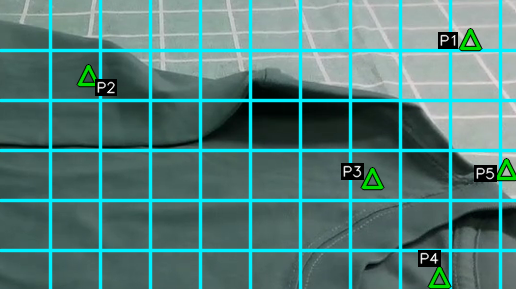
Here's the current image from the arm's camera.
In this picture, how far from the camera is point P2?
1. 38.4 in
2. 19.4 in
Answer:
2
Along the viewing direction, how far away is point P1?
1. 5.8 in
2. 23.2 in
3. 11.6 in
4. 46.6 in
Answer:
2
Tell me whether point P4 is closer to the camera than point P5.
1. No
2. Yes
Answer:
2
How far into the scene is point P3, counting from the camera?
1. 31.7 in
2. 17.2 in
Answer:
2
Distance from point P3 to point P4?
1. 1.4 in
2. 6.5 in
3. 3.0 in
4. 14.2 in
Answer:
3
